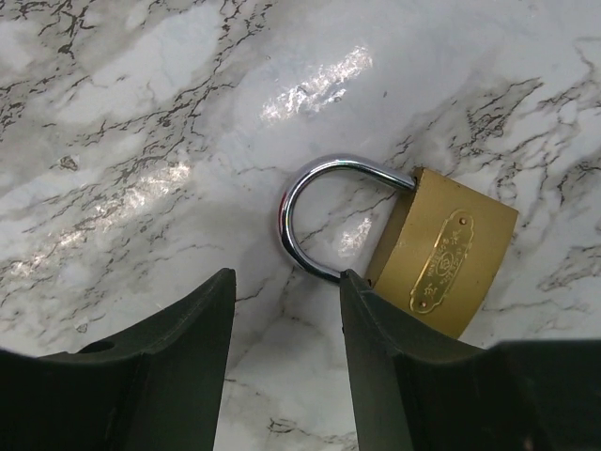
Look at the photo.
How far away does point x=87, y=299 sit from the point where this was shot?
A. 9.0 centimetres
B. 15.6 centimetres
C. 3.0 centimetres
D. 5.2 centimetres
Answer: B
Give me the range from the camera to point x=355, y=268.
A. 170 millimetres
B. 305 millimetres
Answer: A
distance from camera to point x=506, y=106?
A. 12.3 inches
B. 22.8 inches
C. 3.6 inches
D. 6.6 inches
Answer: D
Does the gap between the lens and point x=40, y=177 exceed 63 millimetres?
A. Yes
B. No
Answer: A
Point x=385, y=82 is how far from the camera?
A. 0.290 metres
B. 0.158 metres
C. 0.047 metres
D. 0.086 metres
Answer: B
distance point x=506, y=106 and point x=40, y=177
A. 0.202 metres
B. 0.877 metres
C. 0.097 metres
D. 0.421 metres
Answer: A
